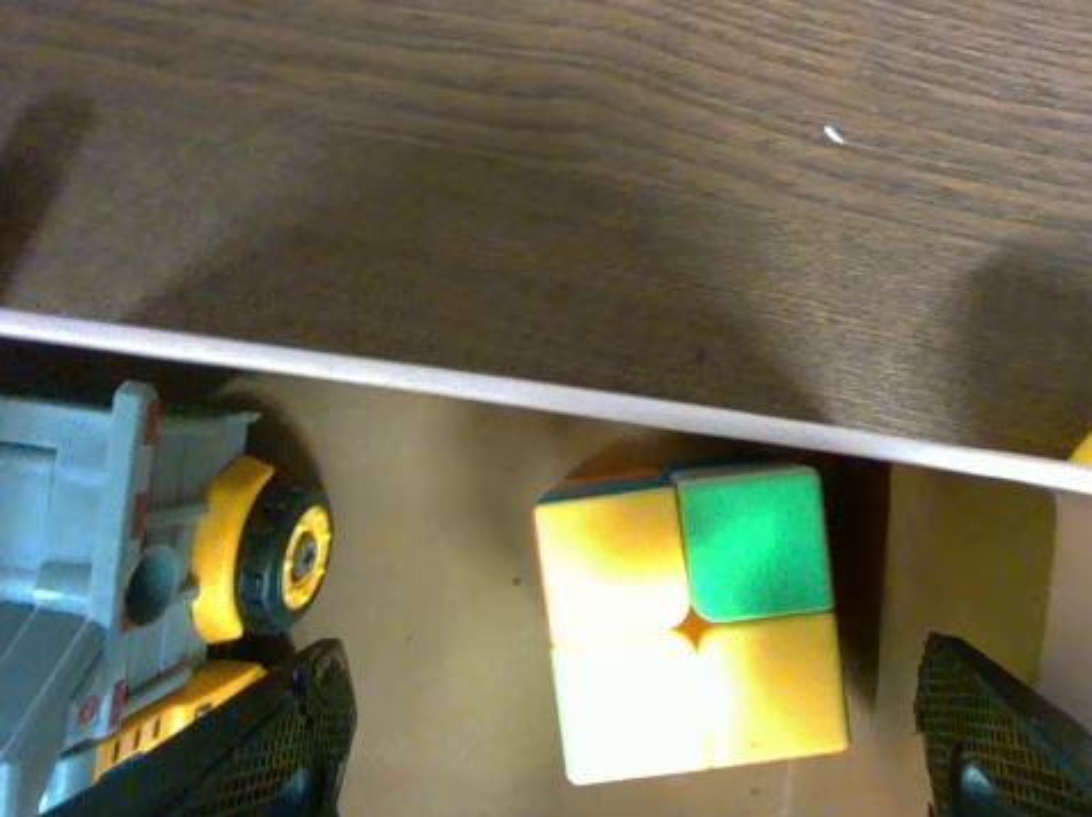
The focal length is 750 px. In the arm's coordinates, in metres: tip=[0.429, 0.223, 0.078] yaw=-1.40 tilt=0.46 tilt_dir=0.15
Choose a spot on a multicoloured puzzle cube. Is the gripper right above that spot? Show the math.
Multicoloured puzzle cube: pixel (685, 570)
Going straight down, the gripper lands at: (614, 616)
Offset right in the picture ≈ 0.013 m
Offset up in the picture ≈ 0.008 m
Picture right, in the arm's axes = (cos(yaw), sin(yaw)) = (cos(-1.40), sin(-1.40)) = (0.170, -0.985)
Picture up, in the arm's axes = (-sin(yaw), cos(yaw)) = (0.985, 0.170)
Move = offset right · picture right + offset up · picture up = 0.013 · (0.170, -0.985) + 0.008 · (0.985, 0.170) = (0.010, -0.011) m
Goal = tip + move = (0.429, 0.223) + (0.010, -0.011) = (0.439, 0.212) m
Distance to move = √(0.010² + (-0.011)²) = 0.015 m
Lined up (within 0.02 m)? 0.015 < 0.02, so yes
